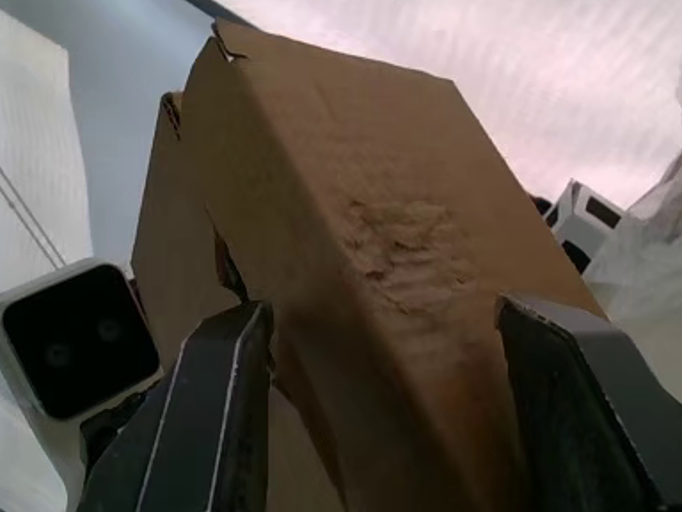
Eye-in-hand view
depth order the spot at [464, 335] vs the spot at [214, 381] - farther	spot at [464, 335]
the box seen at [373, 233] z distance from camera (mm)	101
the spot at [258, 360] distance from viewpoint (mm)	83
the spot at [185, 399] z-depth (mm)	71
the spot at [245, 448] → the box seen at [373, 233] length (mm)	41
